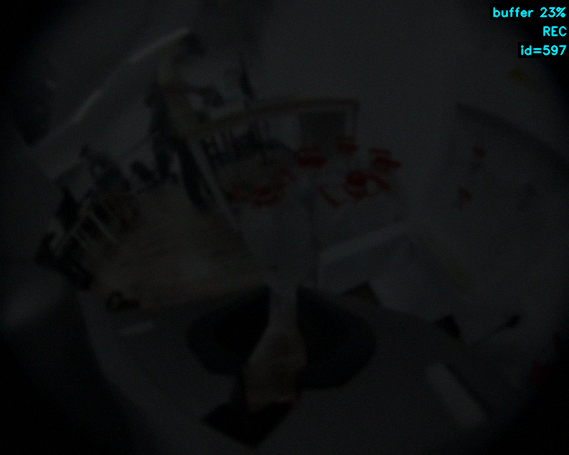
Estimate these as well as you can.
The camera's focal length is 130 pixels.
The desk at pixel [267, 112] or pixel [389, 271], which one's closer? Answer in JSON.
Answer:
{"answer": "pixel [389, 271]"}
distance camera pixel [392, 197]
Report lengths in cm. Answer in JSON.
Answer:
{"answer_cm": 36.2}
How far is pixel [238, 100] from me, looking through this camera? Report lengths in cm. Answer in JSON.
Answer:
{"answer_cm": 237.2}
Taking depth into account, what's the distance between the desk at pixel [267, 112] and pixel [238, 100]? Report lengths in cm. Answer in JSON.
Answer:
{"answer_cm": 303.8}
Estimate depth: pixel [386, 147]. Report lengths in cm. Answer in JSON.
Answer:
{"answer_cm": 53.5}
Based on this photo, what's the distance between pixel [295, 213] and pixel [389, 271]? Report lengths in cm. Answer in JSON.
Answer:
{"answer_cm": 45.9}
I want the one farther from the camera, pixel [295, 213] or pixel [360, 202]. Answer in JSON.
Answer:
{"answer": "pixel [295, 213]"}
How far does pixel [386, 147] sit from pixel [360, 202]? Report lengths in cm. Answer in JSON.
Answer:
{"answer_cm": 46.4}
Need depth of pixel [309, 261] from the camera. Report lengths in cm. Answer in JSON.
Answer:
{"answer_cm": 55.5}
